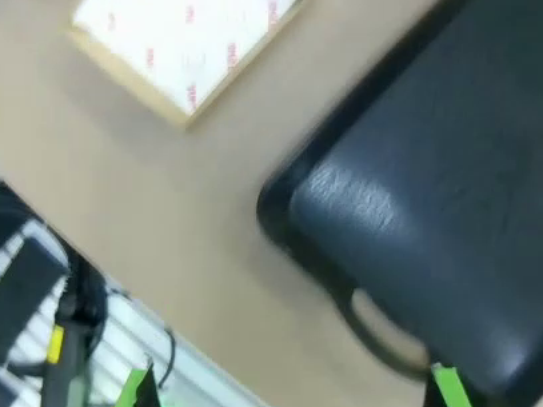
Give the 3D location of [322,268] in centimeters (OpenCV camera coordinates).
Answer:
(3.6, 4.6, 34.1)

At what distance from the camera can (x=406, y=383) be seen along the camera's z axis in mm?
368

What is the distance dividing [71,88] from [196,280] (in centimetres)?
18.0

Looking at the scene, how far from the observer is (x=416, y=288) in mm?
357

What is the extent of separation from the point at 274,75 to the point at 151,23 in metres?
0.103

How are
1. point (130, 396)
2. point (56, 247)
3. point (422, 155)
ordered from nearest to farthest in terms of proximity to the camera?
point (130, 396) → point (422, 155) → point (56, 247)

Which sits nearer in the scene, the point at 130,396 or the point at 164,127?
the point at 130,396

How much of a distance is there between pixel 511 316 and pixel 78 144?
375 millimetres

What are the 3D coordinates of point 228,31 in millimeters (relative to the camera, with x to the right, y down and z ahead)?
(-32, -129, 347)

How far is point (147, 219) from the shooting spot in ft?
1.177

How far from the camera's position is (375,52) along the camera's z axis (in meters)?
0.349

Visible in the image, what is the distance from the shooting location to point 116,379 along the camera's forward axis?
0.515 m

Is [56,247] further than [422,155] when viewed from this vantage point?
Yes

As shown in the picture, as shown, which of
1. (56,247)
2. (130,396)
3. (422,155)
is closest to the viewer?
(130,396)

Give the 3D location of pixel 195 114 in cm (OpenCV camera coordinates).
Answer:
(-5.6, -6.7, 35.2)

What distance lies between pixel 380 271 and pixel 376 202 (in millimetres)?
53

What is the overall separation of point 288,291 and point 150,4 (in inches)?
9.63

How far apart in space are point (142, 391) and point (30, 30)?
342 mm

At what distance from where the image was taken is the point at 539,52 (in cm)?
34.3

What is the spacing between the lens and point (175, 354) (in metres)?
0.513

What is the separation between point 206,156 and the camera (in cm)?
35.5

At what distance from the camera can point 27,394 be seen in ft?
1.717
